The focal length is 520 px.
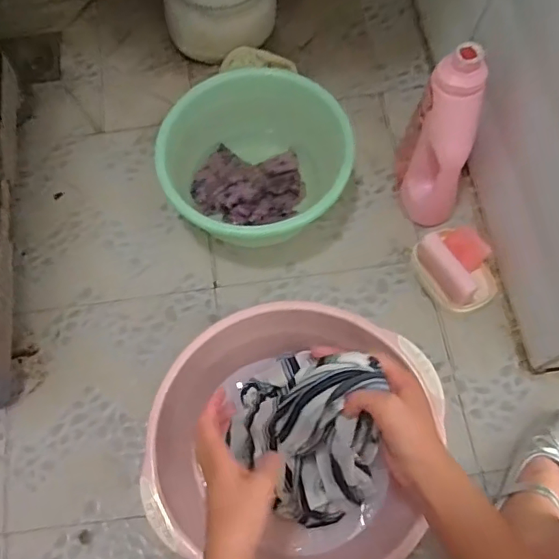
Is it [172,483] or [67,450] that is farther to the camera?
[67,450]

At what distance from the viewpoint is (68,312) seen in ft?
2.394

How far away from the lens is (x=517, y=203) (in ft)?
2.398

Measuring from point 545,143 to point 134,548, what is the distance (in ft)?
2.304

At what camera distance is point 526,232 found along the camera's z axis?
0.713 metres

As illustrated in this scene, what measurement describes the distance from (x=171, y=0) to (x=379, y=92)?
0.371 meters

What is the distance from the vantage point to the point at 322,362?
0.460 m

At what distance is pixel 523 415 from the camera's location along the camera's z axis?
2.270ft

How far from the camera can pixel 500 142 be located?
30.39 inches

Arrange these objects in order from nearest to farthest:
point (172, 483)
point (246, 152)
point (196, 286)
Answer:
point (172, 483) → point (196, 286) → point (246, 152)

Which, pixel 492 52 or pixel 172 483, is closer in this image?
pixel 172 483

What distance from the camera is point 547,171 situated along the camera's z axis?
0.667 m

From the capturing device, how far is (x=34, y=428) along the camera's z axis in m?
0.656

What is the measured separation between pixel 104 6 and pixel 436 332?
2.772 ft

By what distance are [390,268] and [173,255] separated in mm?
321

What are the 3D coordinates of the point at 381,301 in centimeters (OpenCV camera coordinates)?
(14.4, 3.5, 76.1)

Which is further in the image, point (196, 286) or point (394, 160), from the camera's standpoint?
point (394, 160)

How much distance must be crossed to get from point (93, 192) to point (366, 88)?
48.6 centimetres

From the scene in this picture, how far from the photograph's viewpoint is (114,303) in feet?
2.438

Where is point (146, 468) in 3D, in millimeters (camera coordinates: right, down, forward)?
(-141, 200, 516)

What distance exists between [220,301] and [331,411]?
358 millimetres

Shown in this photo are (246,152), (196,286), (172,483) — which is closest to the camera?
(172,483)

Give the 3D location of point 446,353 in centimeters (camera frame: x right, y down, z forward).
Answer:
(22.6, 10.5, 72.2)
